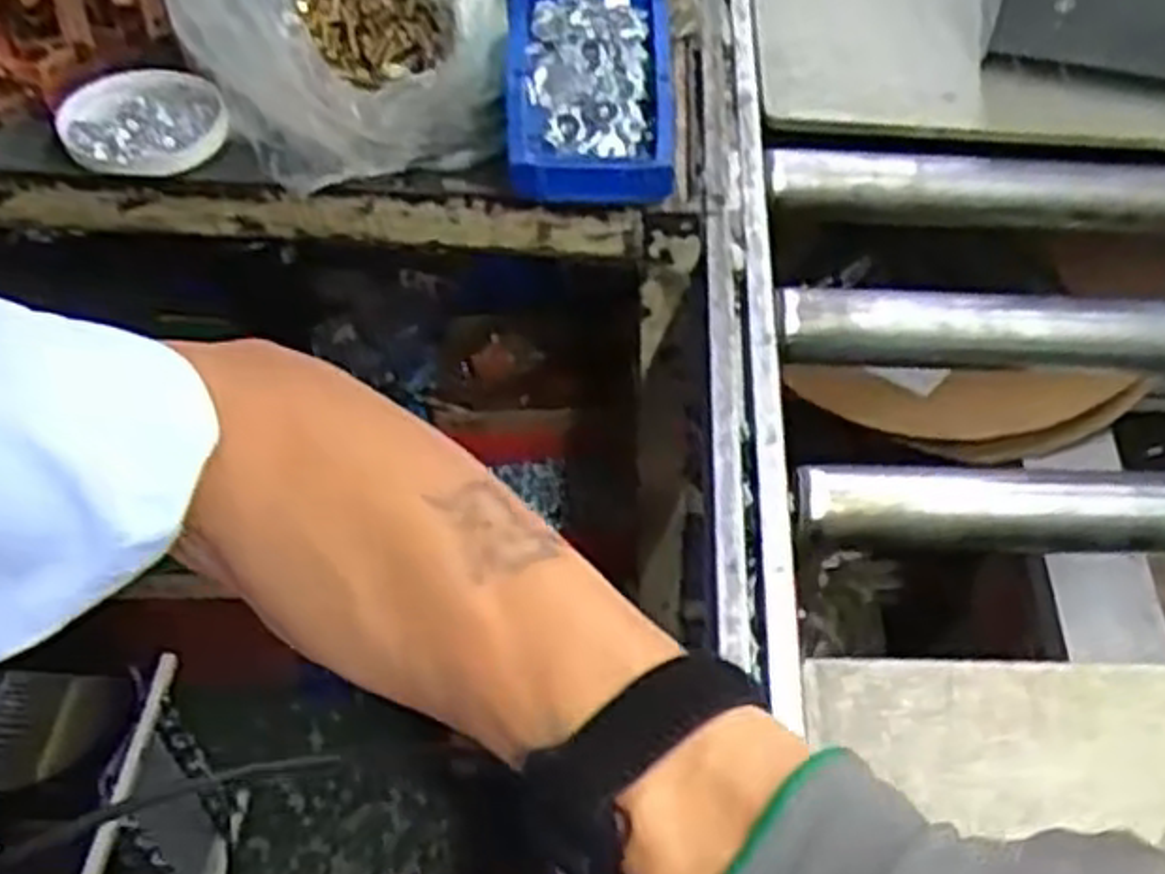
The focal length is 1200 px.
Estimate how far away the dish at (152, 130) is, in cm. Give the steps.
Opposite edges: (53, 125), (231, 125)
Physical span ≈ 11.0 cm
Span in the image = 231 - 53 = 178 px
Distance from the camera = focal length * physical span / span in the image = 1200 * 11.0 / 178 = 74.2 cm
